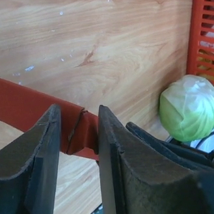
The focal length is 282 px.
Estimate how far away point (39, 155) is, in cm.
8.3
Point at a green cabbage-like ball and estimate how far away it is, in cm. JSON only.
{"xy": [189, 107], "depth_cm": 39.7}
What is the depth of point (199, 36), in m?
0.474
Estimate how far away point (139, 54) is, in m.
0.360
